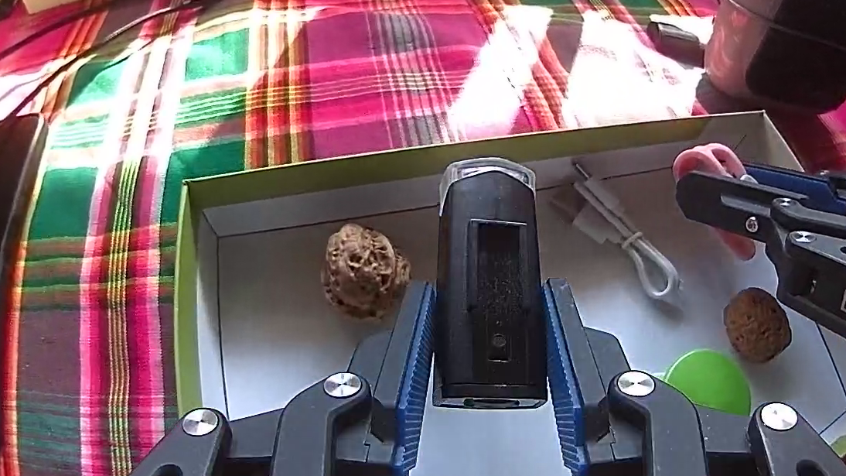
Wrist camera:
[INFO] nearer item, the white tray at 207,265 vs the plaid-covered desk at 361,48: The white tray.
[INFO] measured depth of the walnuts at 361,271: 13.0 centimetres.
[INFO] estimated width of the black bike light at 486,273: 2.5 centimetres.
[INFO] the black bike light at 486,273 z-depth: 11.0 centimetres.
